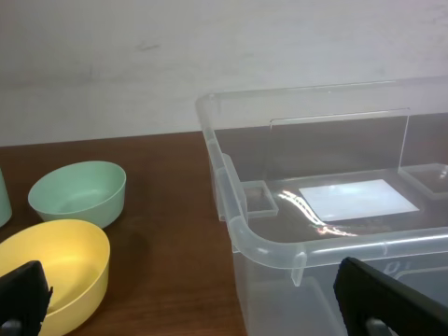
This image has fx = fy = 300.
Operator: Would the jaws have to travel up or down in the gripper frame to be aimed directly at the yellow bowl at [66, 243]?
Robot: Down.
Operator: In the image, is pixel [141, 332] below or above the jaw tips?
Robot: Below.
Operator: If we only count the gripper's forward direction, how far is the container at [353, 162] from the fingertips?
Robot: Roughly 33 cm.
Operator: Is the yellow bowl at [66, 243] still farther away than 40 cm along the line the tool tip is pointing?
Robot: No.
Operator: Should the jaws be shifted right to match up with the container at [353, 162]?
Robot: Yes.
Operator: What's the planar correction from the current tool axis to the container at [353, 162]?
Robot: 23 cm to the right, then 11 cm down.
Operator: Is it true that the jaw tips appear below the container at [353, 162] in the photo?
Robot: Yes.
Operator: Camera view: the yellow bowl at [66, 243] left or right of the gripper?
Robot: Left.
